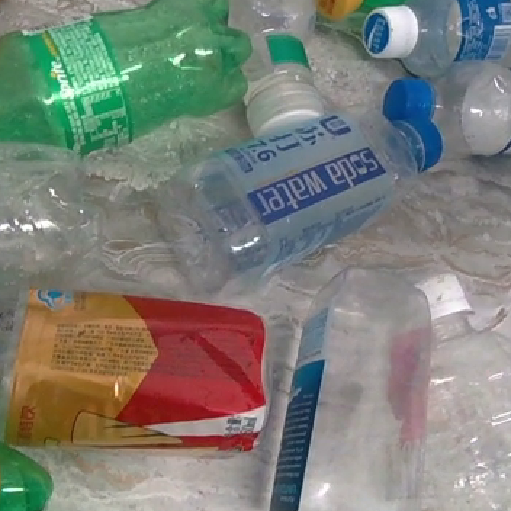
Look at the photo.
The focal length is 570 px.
how far from the plastic bottles near x=292, y=189 are the gripper tips right now
Tell me briefly.
About 0.173 m straight-line.
